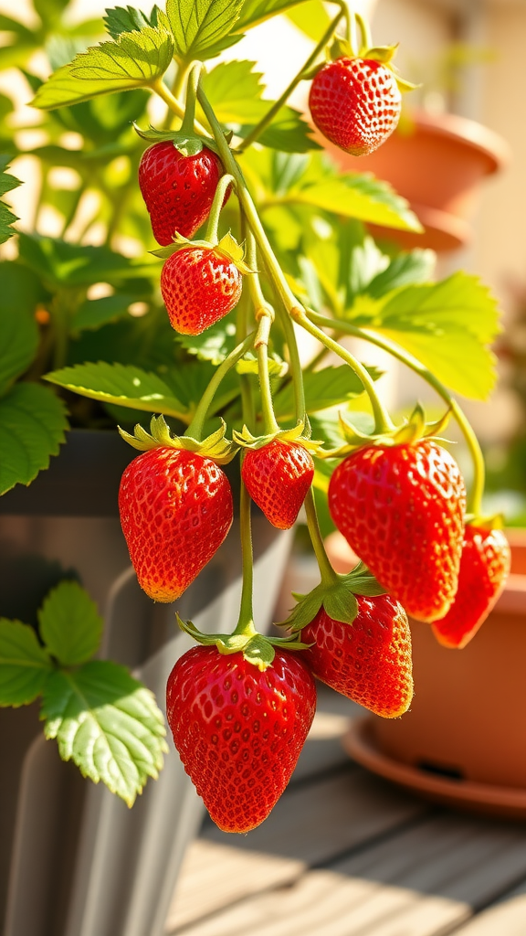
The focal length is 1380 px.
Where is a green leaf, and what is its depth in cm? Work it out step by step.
Pixel: (442, 328)
Edge pixels: (383, 297), (492, 358)
Apparent span = √((492 − 383)² + (358 − 297)²) = 125 px
True span ≈ 3.8 cm
Depth = focal length × true span / apparent span = 1380 × 3.8 / 125 = 42.0 cm
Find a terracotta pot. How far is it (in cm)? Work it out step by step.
Pixel: (435, 175)
Edge pixels: (346, 171), (508, 160)
Apparent span = √((508 − 346)² + (171 − 160)²) = 162 px
True span ≈ 8.9 cm
Depth = focal length × true span / apparent span = 1380 × 8.9 / 162 = 75.8 cm
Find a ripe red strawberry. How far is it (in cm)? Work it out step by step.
Pixel: (239, 729)
Edge pixels: (236, 654), (243, 830)
Apparent span = √((243 − 236)² + (830 − 654)²) = 176 px
True span ≈ 4.0 cm
Depth = focal length × true span / apparent span = 1380 × 4.0 / 176 = 31.4 cm
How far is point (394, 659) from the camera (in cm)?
31.8
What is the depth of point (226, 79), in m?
0.38
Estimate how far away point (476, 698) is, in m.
0.56
